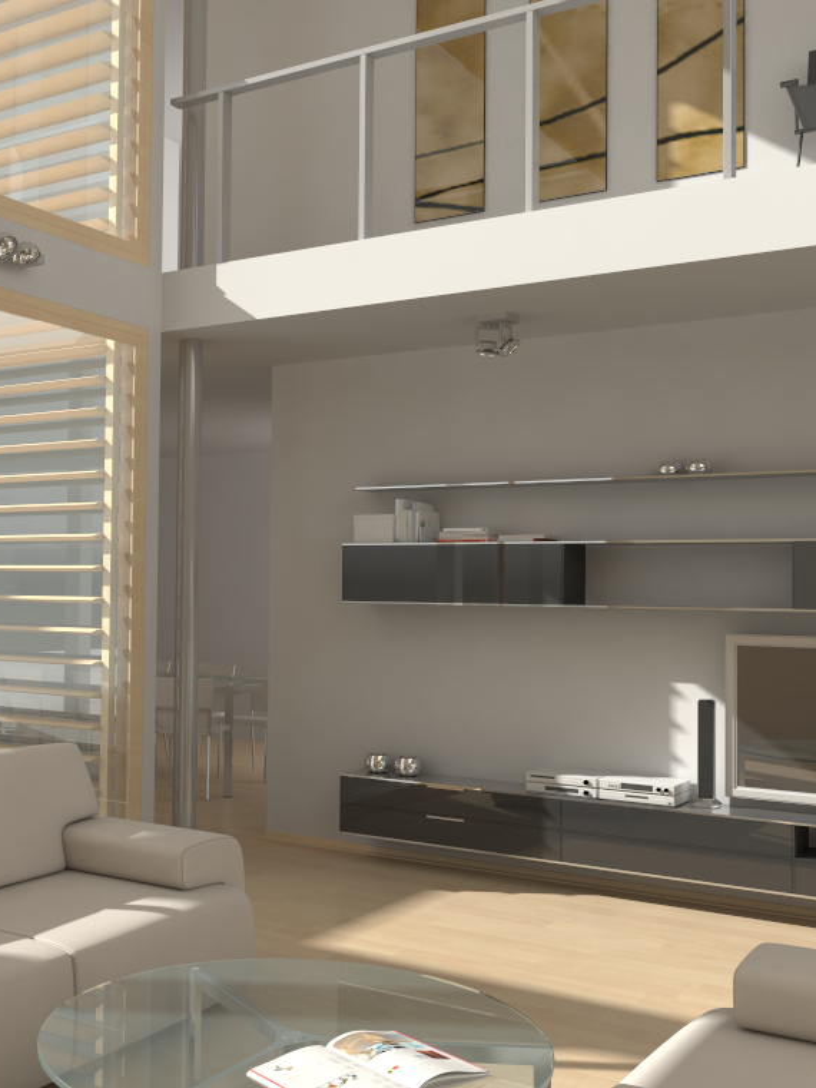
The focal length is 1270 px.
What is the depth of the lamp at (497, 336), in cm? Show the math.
Edge pixels: (475, 341), (519, 341)
Physical size ≈ 20.5 cm
Size in pixels = 519 - 475 = 44 px
Distance = focal length × physical size / size in pixels = 1270 × 20.5 / 44 = 591.7 cm
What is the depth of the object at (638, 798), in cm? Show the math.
Edge pixels: (598, 796), (690, 798)
Physical size ≈ 42.6 cm
Size in pixels = √((690 - 598)² + (798 - 796)²) = 92 px
Distance = focal length × physical size / size in pixels = 1270 × 42.6 / 92 = 588.1 cm
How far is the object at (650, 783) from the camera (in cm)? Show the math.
Edge pixels: (599, 781), (692, 787)
Physical size ≈ 43.2 cm
Size in pixels = √((692 - 599)² + (787 - 781)²) = 93 px
Distance = focal length × physical size / size in pixels = 1270 × 43.2 / 93 = 589.9 cm
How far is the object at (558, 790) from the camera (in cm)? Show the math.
Edge pixels: (526, 783), (598, 792)
Physical size ≈ 35.0 cm
Size in pixels = √((598 - 526)² + (792 - 783)²) = 73 px
Distance = focal length × physical size / size in pixels = 1270 × 35.0 / 73 = 608.9 cm
